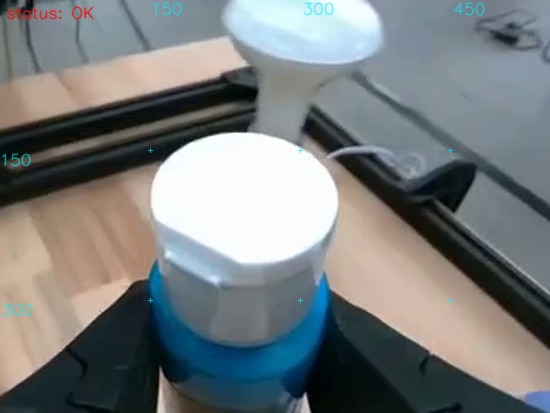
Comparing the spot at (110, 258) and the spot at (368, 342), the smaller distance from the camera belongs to the spot at (368, 342).
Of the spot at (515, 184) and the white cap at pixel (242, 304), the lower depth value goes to the white cap at pixel (242, 304).
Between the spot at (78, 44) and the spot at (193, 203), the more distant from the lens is the spot at (78, 44).
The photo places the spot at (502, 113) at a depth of 239.7 centimetres.
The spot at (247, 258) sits 7.3 centimetres from the camera.
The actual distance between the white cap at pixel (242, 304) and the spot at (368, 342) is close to 1.9 centimetres.
